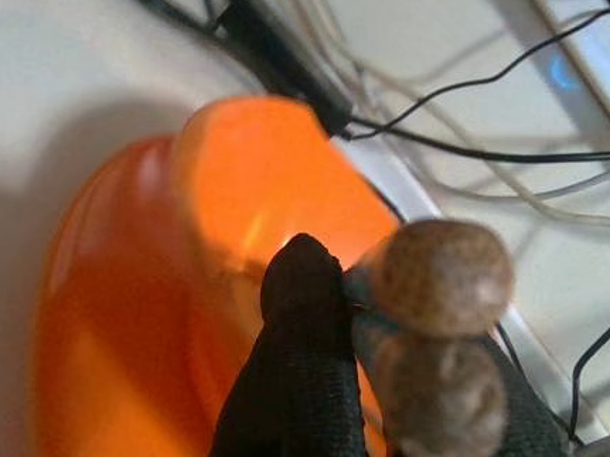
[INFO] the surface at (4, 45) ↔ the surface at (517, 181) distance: 42.6cm
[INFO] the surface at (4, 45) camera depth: 22.9cm
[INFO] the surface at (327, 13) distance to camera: 49.2cm
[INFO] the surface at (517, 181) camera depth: 51.6cm
